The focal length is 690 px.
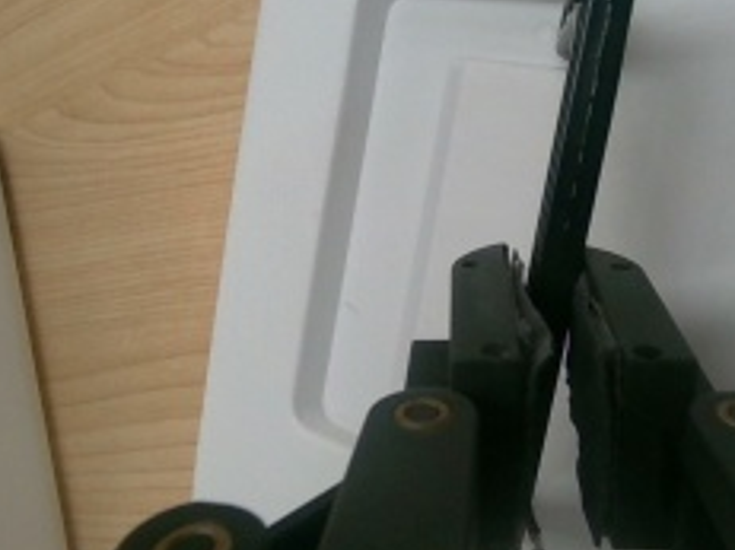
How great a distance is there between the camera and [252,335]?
0.190 m

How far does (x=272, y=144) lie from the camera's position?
18.4 centimetres

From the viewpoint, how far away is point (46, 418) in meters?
0.301

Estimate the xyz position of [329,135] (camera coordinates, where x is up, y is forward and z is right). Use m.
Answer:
(0.034, 0.173, -0.009)

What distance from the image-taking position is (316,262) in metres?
0.177

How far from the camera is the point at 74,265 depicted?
284 millimetres

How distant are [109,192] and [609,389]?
0.233 metres

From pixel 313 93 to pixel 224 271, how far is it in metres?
0.054

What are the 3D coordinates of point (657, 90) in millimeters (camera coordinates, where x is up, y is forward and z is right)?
(36, 127, 56)

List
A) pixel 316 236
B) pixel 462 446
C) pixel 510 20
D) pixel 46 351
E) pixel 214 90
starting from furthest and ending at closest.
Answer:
pixel 46 351 > pixel 214 90 > pixel 316 236 > pixel 510 20 > pixel 462 446

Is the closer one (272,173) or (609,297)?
(609,297)

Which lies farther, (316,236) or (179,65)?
(179,65)

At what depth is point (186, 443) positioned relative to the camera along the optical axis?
252 millimetres

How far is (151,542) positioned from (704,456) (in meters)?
0.051

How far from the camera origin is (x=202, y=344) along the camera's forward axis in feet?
0.804

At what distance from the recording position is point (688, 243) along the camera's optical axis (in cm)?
12.4

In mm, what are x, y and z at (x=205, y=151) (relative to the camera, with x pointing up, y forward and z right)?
(41, 239, -52)

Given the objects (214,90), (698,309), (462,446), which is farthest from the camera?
(214,90)

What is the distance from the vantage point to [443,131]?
0.159 metres

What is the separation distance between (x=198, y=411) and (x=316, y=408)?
7.9 centimetres

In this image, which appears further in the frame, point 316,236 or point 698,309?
point 316,236

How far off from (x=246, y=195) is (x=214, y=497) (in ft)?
0.275

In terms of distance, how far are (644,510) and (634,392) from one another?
0.048ft
